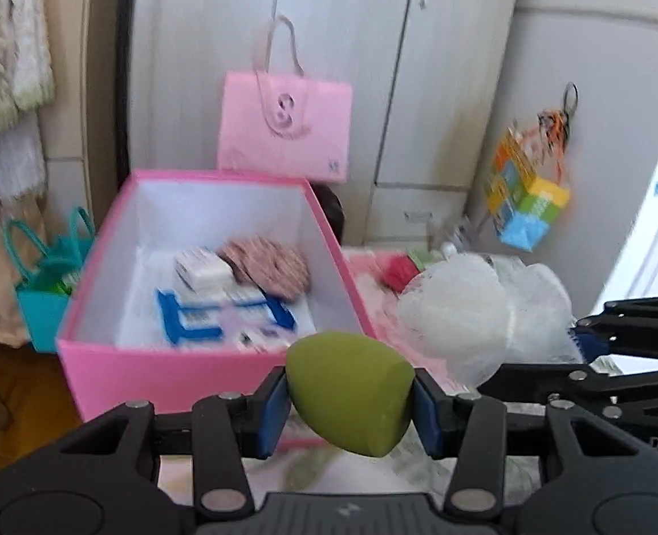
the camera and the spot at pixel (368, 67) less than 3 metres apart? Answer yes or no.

Yes.

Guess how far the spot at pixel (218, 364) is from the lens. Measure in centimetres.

23.1 centimetres.

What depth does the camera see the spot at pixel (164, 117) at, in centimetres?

97.2 centimetres.

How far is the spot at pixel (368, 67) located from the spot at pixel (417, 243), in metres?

0.609 metres.

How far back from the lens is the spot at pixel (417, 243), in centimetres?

139.6 centimetres.

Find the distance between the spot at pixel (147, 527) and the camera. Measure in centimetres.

5.0 centimetres.

